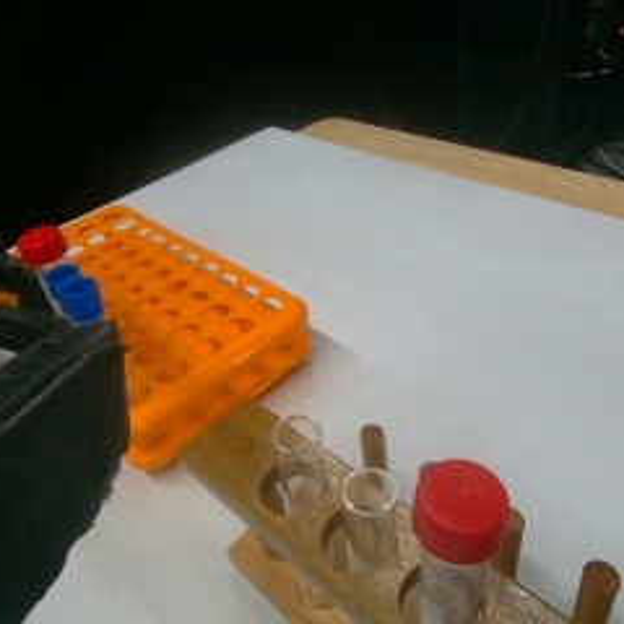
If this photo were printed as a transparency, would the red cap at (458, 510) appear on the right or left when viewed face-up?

right

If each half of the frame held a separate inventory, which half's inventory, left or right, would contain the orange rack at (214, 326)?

left

